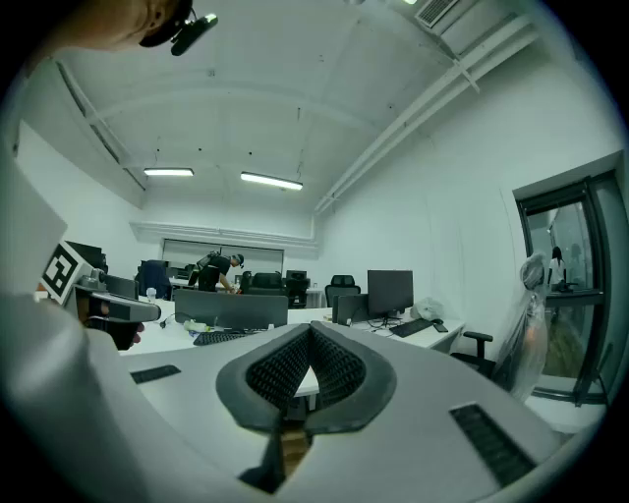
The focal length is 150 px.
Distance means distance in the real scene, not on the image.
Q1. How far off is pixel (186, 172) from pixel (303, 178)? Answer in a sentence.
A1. I get 2.46 m.

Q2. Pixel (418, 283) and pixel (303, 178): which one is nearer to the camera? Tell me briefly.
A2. Closer: pixel (418, 283)

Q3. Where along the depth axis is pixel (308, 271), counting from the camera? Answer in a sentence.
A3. The depth is 4.25 m.

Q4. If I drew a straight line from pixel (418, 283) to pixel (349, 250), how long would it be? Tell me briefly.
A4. About 1.59 m.

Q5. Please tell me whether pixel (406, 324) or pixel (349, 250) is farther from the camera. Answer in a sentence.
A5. It's pixel (349, 250).

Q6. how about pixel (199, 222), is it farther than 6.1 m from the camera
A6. No.

